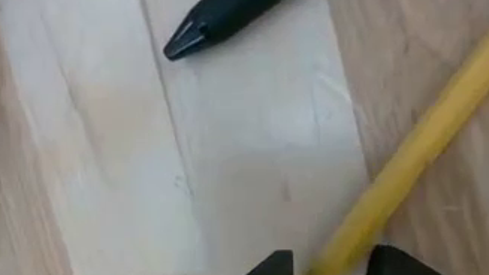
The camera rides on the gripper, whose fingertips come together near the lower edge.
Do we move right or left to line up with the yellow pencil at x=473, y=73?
Looks like right.
